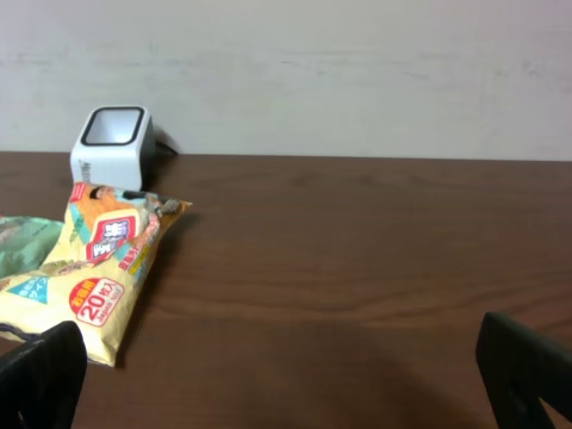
> Give me the range from the camera to the surface at x=157, y=340. Tell me briefly.
Looking through the camera, the surface at x=157, y=340 is about 306 mm away.
> Give me the range from the camera to the surface at x=371, y=380. Tell me briefly.
Looking through the camera, the surface at x=371, y=380 is about 279 mm away.
> Give me the range from the camera to the surface at x=212, y=86. Tell me briefly.
Looking through the camera, the surface at x=212, y=86 is about 575 mm away.
> Give me the range from the camera to the surface at x=470, y=30. Tell me briefly.
Looking through the camera, the surface at x=470, y=30 is about 534 mm away.
> Give me the range from the camera to the surface at x=261, y=198. Tell me briefly.
Looking through the camera, the surface at x=261, y=198 is about 505 mm away.
> Give me the range from the camera to the surface at x=465, y=304. Tell me briefly.
Looking through the camera, the surface at x=465, y=304 is about 345 mm away.
> Give the depth of the surface at x=524, y=403 relative to the camera. Tell me briefly.
The depth of the surface at x=524, y=403 is 85 mm.
